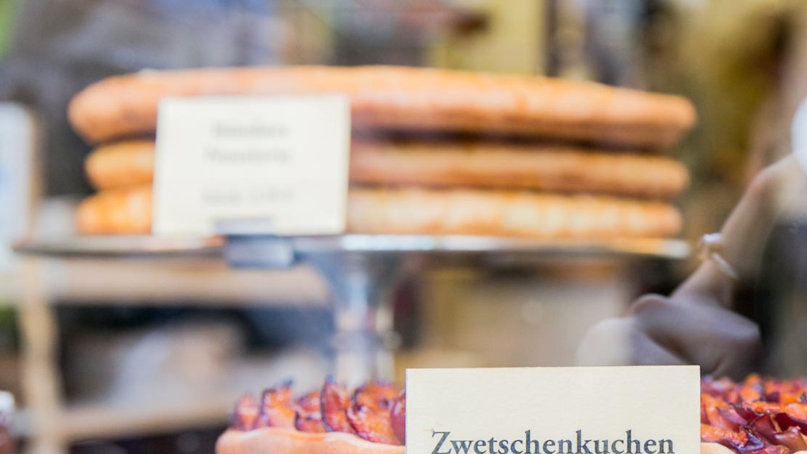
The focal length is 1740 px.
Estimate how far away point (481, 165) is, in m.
0.839
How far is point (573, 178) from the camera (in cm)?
86.8
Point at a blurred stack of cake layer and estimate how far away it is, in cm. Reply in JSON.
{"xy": [427, 150], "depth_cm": 82.6}
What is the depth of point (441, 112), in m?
0.824
